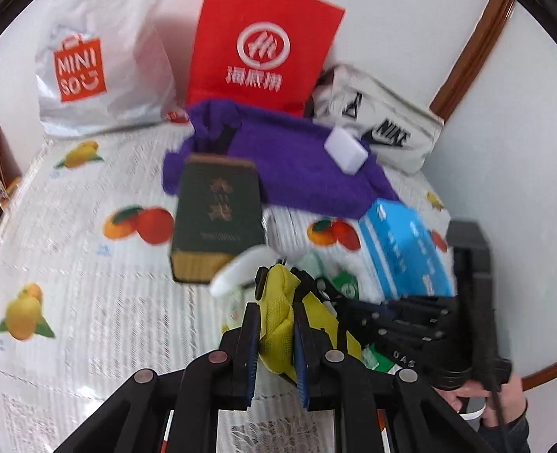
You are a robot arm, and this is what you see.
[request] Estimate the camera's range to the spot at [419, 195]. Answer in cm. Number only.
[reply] 50.4
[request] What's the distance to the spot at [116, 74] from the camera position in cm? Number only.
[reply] 22.1
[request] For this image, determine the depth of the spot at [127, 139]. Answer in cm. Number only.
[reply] 31.0
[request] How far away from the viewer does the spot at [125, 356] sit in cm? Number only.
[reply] 15.3
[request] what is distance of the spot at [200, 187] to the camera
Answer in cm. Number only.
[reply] 21.2
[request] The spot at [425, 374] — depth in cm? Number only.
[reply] 12.0
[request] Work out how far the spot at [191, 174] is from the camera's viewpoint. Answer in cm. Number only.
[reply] 22.0
